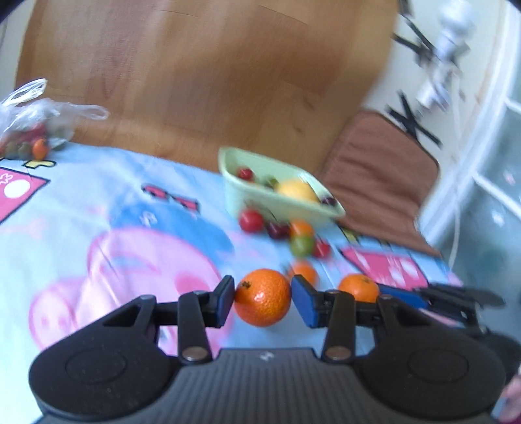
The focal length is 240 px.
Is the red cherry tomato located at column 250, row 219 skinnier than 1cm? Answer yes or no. no
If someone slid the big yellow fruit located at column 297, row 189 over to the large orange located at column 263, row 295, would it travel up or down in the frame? down
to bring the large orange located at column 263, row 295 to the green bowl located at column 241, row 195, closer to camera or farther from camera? farther
